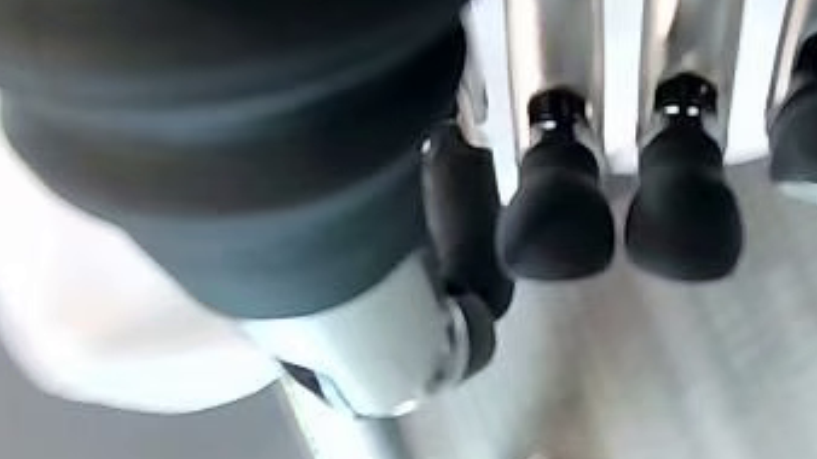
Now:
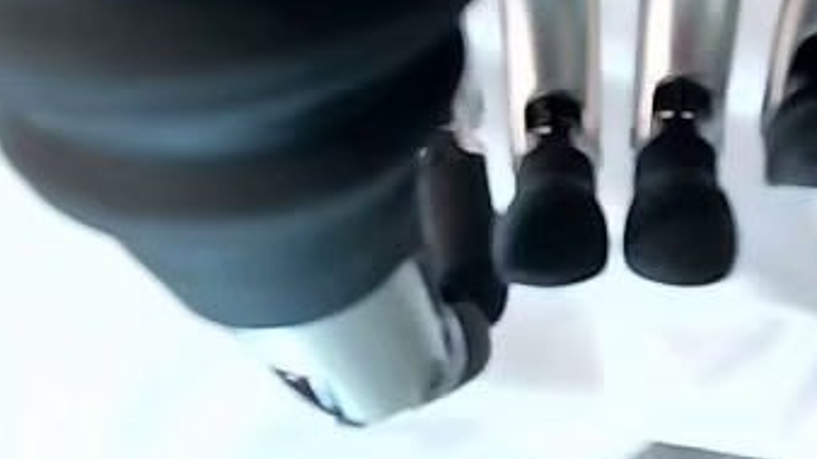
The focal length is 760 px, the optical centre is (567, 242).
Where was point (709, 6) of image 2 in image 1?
moved
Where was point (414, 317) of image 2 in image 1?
on the gripper
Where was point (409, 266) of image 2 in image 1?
on the gripper
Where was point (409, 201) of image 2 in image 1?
on the gripper
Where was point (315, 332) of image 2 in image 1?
on the gripper
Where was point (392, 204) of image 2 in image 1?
on the gripper
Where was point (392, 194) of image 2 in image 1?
on the gripper
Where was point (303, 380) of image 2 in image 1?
on the gripper
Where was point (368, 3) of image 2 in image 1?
on the gripper
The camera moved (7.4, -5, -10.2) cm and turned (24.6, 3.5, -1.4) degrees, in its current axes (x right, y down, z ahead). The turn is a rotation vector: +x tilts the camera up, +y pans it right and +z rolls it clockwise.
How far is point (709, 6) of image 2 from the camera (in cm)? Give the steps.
Same point in image 1: it moved, so can't triangulate
Estimated depth ≈ 12.4 cm
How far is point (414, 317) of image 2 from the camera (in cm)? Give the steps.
Same point in image 1: it moves with the camera, so can't triangulate
Estimated depth ≈ 8.8 cm
